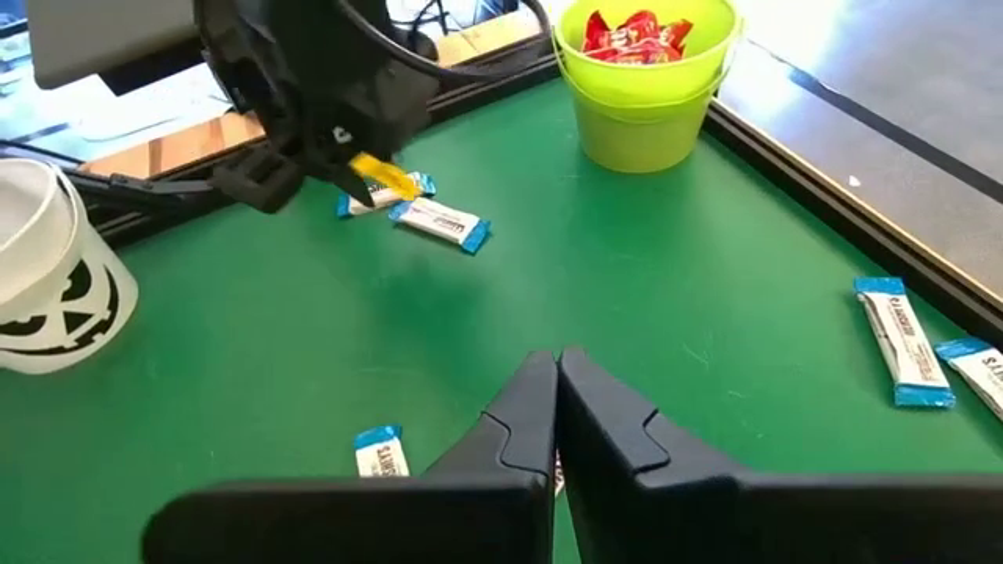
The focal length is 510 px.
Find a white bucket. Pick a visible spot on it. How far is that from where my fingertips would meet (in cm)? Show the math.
Where the fingertips would meet: pixel (561, 368), depth ≈ 10.9 cm
White bucket: pixel (68, 282), depth ≈ 37.3 cm
Forward = object depth - fingertip depth = 37.3 - 10.9 = 26.4 cm
Right of the fingertips ≈ -34.0 cm
Down from the fingertips ≈ -1.8 cm
Distance = √(forward² + right² + down²) = √(26.4² + (-34.0)² + (-1.8)²) = 43.1 cm
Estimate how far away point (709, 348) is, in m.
0.355
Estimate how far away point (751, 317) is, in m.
0.368
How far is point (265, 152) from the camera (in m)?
0.317
